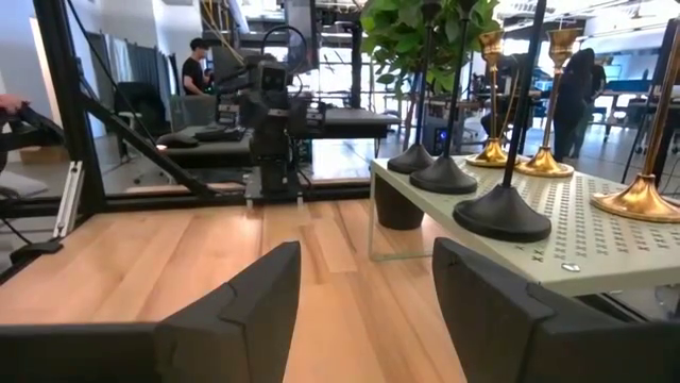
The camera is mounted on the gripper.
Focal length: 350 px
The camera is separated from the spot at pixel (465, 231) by 0.25 m.
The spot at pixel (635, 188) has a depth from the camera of 0.29 m.
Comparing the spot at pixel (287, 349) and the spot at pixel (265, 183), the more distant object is the spot at pixel (265, 183).
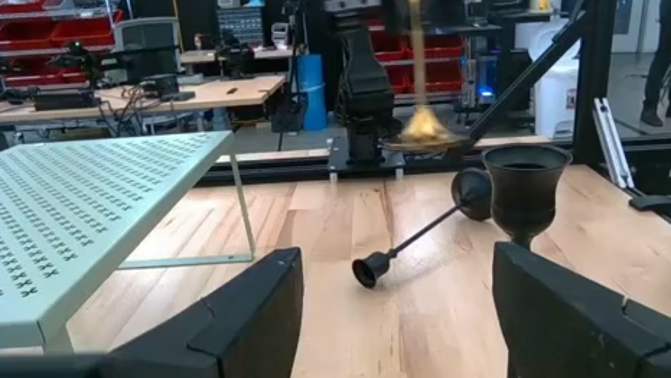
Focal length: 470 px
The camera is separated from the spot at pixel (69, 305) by 0.21 m.
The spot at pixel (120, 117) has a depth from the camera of 1.98 m.
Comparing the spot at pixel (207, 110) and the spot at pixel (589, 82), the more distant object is the spot at pixel (207, 110).
